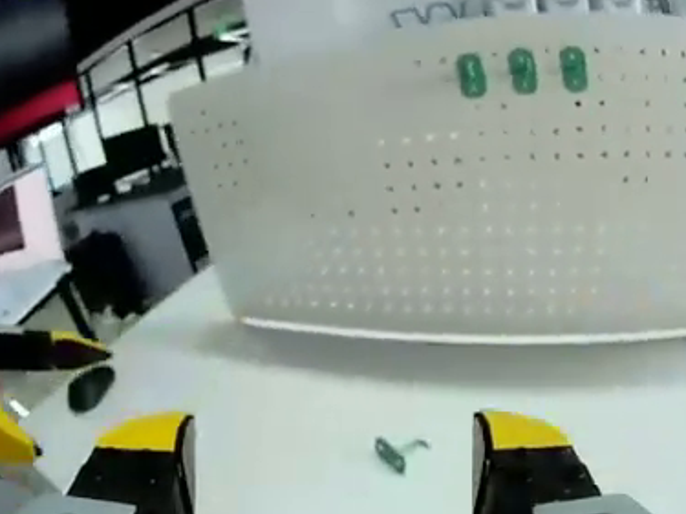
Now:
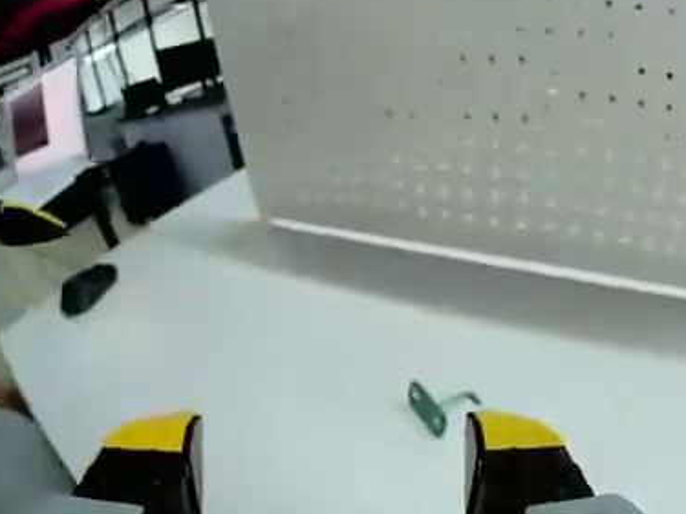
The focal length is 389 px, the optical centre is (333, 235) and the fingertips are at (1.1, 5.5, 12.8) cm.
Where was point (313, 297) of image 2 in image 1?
[286, 382]
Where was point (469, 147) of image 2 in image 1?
[405, 250]
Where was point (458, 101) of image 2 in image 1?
[393, 215]
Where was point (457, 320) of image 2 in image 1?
[411, 389]
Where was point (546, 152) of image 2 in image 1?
[473, 250]
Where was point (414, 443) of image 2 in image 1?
[383, 486]
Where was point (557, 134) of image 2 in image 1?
[481, 234]
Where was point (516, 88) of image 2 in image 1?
[441, 201]
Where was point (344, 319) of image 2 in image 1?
[317, 398]
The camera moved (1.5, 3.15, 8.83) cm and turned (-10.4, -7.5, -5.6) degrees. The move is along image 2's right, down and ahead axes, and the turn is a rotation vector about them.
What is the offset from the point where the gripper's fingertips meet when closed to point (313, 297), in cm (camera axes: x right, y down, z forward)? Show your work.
Same point in image 1: (286, 382)
Lens distortion: too large to triangulate
Estimated depth ≈ 37.9 cm
Right of the camera = (x − centre x) × depth ÷ focal length = (313 − 333) × 37.9 ÷ 389 = -1.9 cm
Down from the camera = (y − centre y) × depth ÷ focal length = (297 − 235) × 37.9 ÷ 389 = 6.0 cm
From the fingertips = (right, down, depth) − fingertips = (-1.9, 6.0, 37.9) − (1.1, 5.5, 12.8) = (-3.0, 0.5, 25.1) cm
Between the fingers? no
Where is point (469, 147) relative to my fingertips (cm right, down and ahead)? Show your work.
Same point in image 1: (405, 250)
Lens distortion: too large to triangulate
Estimated depth ≈ 32.7 cm
Right of the camera ≈ 12.2 cm
Down from the camera ≈ -7.9 cm
From the fingertips = (right, down, depth) − fingertips = (12.2, -7.9, 32.7) − (1.1, 5.5, 12.8) = (11.1, -13.4, 19.9) cm
Between the fingers? no
